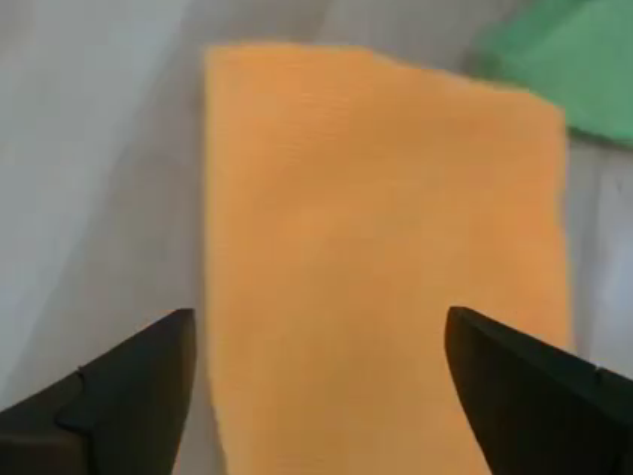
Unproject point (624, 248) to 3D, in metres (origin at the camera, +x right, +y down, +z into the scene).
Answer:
(0.137, 0.005, 0.226)

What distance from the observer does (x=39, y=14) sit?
16.1 centimetres

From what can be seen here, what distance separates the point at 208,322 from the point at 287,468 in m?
0.053

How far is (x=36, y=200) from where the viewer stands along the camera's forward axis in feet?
0.484

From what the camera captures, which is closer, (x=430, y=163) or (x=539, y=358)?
(x=539, y=358)

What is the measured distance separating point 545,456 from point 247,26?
171mm

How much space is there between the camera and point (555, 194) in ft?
0.644

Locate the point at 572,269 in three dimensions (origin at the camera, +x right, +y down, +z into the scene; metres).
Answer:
(0.108, 0.014, 0.213)

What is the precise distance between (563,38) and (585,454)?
0.209 m

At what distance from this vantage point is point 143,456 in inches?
2.86

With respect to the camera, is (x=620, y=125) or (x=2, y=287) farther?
(x=620, y=125)

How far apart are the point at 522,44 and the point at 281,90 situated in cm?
11.8

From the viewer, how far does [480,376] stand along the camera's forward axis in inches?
3.69

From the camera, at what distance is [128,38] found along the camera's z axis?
0.557 feet

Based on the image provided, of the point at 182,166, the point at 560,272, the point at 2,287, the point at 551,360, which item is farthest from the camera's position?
the point at 560,272

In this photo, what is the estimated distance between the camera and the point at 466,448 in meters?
0.168

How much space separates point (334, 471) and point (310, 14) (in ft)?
0.561

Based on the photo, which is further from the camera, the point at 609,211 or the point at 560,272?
the point at 609,211

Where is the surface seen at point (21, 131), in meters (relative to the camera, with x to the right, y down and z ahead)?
(-0.095, -0.034, 0.151)

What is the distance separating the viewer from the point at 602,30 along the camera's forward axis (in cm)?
23.2

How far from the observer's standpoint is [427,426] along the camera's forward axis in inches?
6.53

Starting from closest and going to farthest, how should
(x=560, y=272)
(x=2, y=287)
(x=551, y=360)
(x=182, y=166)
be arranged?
(x=551, y=360), (x=2, y=287), (x=182, y=166), (x=560, y=272)
